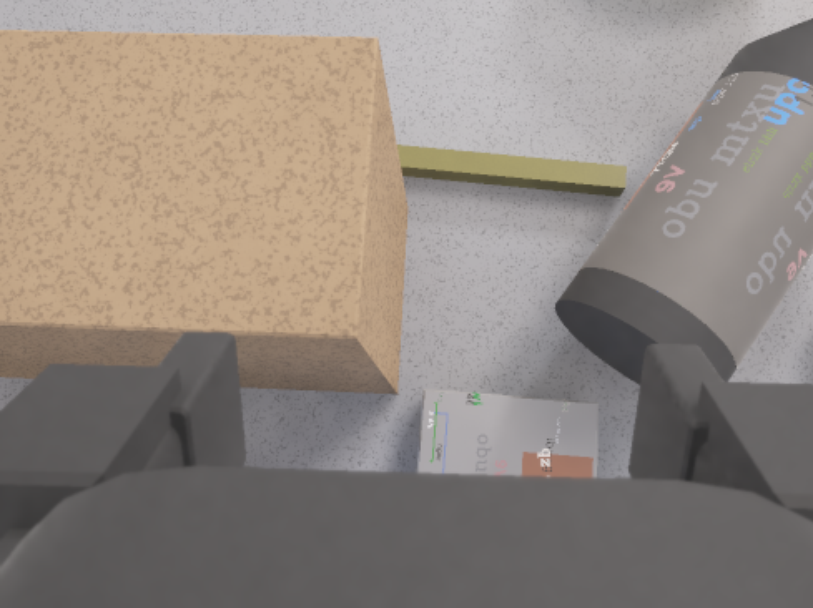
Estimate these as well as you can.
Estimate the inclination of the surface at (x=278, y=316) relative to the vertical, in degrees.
90 deg
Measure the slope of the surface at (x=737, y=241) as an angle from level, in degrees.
8 deg
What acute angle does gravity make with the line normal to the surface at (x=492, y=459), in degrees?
0 deg
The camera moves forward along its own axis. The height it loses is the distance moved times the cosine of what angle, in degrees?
13 deg
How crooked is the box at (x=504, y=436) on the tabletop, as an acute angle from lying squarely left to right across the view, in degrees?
5 deg
